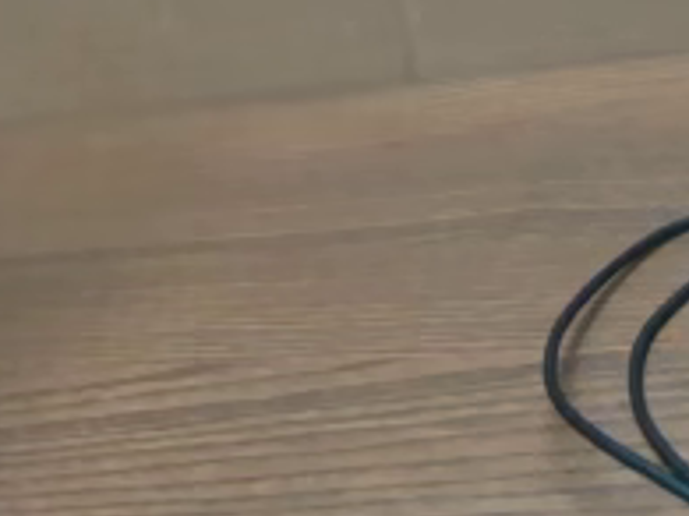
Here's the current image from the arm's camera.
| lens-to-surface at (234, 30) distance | 0.656 m. |
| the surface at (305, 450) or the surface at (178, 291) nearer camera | The surface at (305, 450). |
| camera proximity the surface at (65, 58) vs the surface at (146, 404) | The surface at (146, 404). |
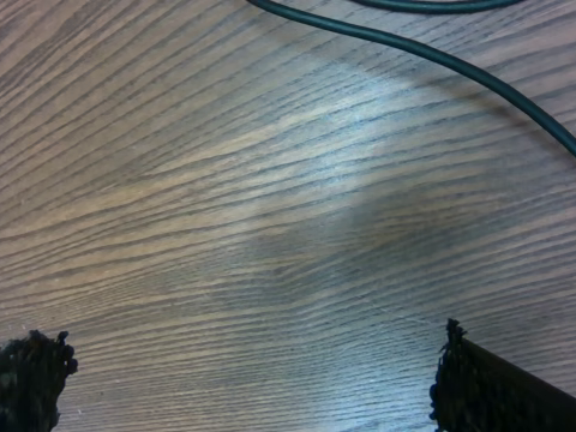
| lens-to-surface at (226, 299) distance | 0.218 m. |
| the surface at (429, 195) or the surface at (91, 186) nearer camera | The surface at (429, 195). |
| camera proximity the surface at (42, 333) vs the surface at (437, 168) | The surface at (437, 168). |
